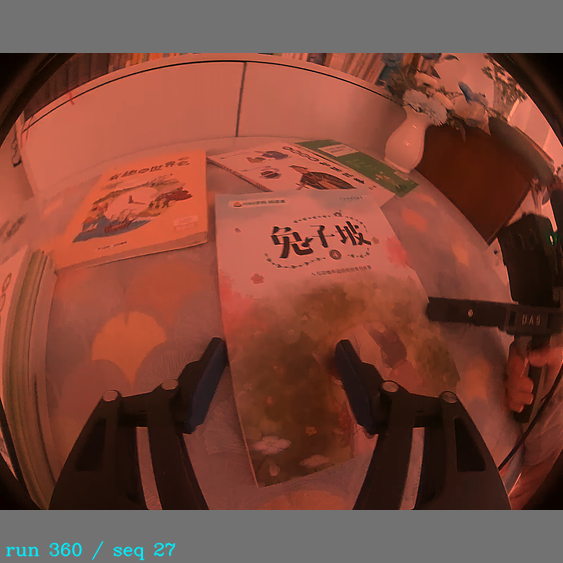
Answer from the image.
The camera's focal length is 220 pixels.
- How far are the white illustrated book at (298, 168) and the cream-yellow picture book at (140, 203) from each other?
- 21 centimetres
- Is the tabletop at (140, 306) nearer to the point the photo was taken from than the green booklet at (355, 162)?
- yes
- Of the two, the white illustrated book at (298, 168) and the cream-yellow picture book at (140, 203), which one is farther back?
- the white illustrated book
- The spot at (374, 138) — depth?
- 43 centimetres
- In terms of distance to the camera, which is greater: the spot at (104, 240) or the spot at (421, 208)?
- the spot at (421, 208)
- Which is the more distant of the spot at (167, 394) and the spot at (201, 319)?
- the spot at (201, 319)
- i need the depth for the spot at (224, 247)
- 16 centimetres
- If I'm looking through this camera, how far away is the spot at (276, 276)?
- 15 centimetres
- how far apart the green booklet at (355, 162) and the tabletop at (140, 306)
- 40 centimetres
